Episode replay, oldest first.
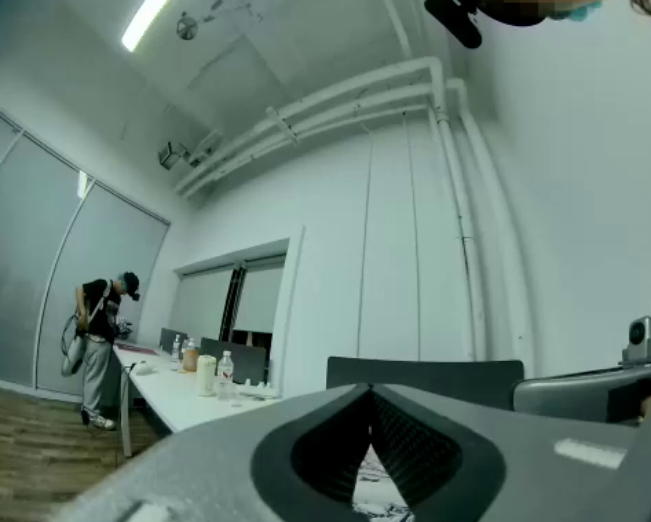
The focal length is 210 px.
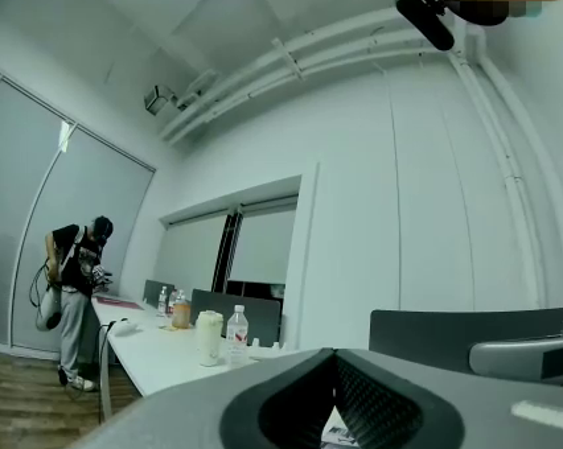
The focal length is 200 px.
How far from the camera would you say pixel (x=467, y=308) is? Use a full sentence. Pixel (x=467, y=308) appears at a camera distance of 1.6ft.
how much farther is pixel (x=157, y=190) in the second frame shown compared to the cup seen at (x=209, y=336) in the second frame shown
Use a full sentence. The range offset of pixel (x=157, y=190) in the second frame shown beyond the cup seen at (x=209, y=336) in the second frame shown is 6.1ft.
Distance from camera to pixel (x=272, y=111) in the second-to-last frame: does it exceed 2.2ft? yes
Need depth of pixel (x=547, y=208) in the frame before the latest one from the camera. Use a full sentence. From where the picture was taken, pixel (x=547, y=208) in the frame before the latest one is about 2.2ft away.
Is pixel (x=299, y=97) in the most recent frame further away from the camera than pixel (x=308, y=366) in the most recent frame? yes
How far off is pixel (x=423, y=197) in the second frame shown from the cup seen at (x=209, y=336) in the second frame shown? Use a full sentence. From the cup seen at (x=209, y=336) in the second frame shown to pixel (x=423, y=197) in the second frame shown it is 3.4ft.
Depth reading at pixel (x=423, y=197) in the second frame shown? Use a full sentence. In camera coordinates, pixel (x=423, y=197) in the second frame shown has a depth of 2.5ft.
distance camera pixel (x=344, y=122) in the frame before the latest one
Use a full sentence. The estimated depth of pixel (x=344, y=122) in the frame before the latest one from the camera is 5.3ft.
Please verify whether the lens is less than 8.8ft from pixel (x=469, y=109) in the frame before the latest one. yes
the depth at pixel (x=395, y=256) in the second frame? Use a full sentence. In camera coordinates, pixel (x=395, y=256) in the second frame has a depth of 2.4ft.
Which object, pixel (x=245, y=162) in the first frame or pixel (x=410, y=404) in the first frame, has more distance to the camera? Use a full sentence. From the camera's viewpoint, the farther of pixel (x=245, y=162) in the first frame and pixel (x=410, y=404) in the first frame is pixel (x=245, y=162) in the first frame.
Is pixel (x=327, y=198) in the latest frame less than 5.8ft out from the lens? yes
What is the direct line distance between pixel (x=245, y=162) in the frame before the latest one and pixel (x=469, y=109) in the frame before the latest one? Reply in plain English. Straight-line distance, pixel (x=245, y=162) in the frame before the latest one to pixel (x=469, y=109) in the frame before the latest one: 7.1ft.
